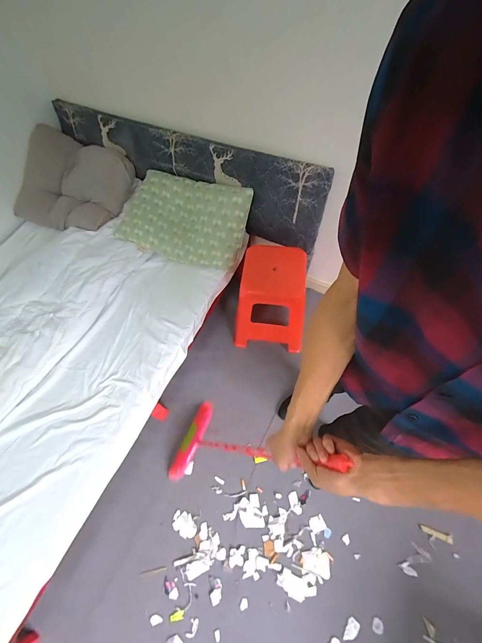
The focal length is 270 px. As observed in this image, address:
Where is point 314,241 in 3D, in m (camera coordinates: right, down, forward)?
(0.347, -0.377, 1.299)

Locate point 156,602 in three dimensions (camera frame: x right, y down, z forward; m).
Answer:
(-0.319, 1.053, 1.030)

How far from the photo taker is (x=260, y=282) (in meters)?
1.155

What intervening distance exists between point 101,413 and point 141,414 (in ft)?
0.467

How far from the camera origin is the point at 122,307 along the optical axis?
48.46 inches

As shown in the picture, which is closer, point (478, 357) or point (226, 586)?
point (478, 357)

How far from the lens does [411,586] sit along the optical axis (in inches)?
40.98

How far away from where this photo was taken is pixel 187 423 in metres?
1.297

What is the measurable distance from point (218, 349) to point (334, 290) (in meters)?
1.100

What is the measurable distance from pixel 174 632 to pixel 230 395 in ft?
2.805

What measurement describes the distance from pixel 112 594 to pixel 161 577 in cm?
18.0

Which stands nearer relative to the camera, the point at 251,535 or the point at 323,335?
the point at 323,335

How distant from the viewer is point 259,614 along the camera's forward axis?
1.016 meters

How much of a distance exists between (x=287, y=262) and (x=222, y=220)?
34.7 cm

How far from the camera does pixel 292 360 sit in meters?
1.439

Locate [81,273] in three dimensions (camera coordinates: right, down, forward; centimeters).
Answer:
(-70.3, -21.0, 120.9)

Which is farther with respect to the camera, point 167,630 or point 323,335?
point 167,630

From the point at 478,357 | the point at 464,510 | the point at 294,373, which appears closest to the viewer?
the point at 478,357

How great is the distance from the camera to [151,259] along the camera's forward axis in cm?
135.1

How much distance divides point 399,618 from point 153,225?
186.9cm

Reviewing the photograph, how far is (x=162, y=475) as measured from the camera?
1.201m

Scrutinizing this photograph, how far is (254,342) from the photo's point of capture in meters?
1.482

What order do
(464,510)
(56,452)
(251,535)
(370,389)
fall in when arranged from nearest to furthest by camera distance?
(464,510) < (370,389) < (56,452) < (251,535)
